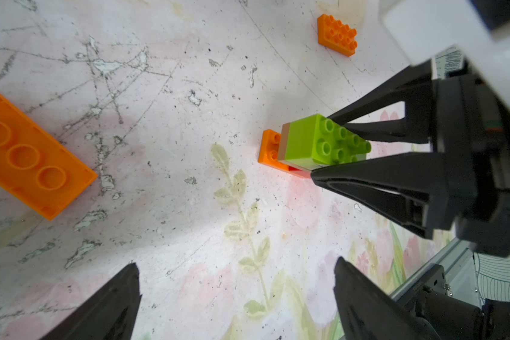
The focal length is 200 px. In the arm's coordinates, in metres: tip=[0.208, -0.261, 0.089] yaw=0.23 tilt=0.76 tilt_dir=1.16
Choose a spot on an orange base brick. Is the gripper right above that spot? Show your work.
Orange base brick: at (271, 147)
Where the gripper would land: (189, 238)
Error right in the image ≈ 0.075 m
Error up in the image ≈ 0.073 m
Image right, in the arm's axes = (cos(yaw), sin(yaw)) = (cos(0.23), sin(0.23)) = (0.974, 0.228)
Image up, in the arm's axes = (-sin(yaw), cos(yaw)) = (-0.228, 0.974)
Move = error right · image right + error up · image up = 0.075 · (0.974, 0.228) + 0.073 · (-0.228, 0.974) = (0.056, 0.088) m
Target = tip + move = (0.208, -0.261) + (0.056, 0.088) = (0.264, -0.173) m
Length of the move = √(0.056² + 0.088²) = 0.104 m
Lined up (within 0.02 m)? 0.104 ≥ 0.02, so no
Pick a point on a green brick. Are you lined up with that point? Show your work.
Green brick: at (306, 137)
Where the gripper would land: (189, 238)
Error right in the image ≈ 0.067 m
Error up in the image ≈ 0.072 m
Image right, in the arm's axes = (cos(yaw), sin(yaw)) = (cos(0.23), sin(0.23)) = (0.974, 0.228)
Image up, in the arm's axes = (-sin(yaw), cos(yaw)) = (-0.228, 0.974)
Move = error right · image right + error up · image up = 0.067 · (0.974, 0.228) + 0.072 · (-0.228, 0.974) = (0.049, 0.085) m
Target = tip + move = (0.208, -0.261) + (0.049, 0.085) = (0.257, -0.176) m
Length of the move = √(0.049² + 0.085²) = 0.098 m
Lined up (within 0.02 m)? 0.098 ≥ 0.02, so no
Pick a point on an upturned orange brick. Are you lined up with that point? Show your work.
Upturned orange brick: at (16, 153)
Where the gripper would land: (189, 238)
Error right in the image ≈ -0.099 m
Error up in the image ≈ 0.055 m
Image right, in the arm's axes = (cos(yaw), sin(yaw)) = (cos(0.23), sin(0.23)) = (0.974, 0.228)
Image up, in the arm's axes = (-sin(yaw), cos(yaw)) = (-0.228, 0.974)
Move = error right · image right + error up · image up = -0.099 · (0.974, 0.228) + 0.055 · (-0.228, 0.974) = (-0.109, 0.031) m
Target = tip + move = (0.208, -0.261) + (-0.109, 0.031) = (0.099, -0.230) m
Length of the move = √((-0.109)² + 0.031²) = 0.113 m
Lined up (within 0.02 m)? 0.113 ≥ 0.02, so no
